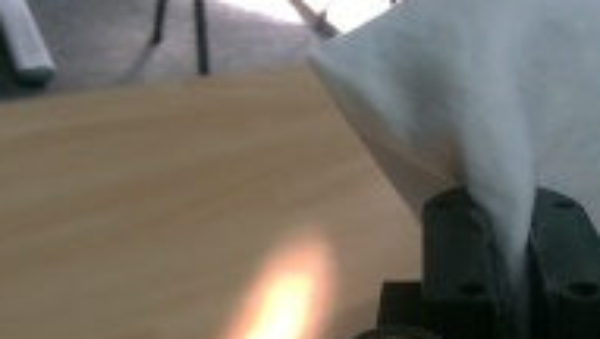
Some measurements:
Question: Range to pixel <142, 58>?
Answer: Its depth is about 1.707 m.

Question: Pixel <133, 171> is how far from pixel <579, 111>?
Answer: Roughly 0.293 m in a straight line.

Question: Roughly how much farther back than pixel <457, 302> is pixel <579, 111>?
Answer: Around 0.074 m, I think.

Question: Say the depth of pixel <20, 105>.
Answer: I'd say 0.439 m.

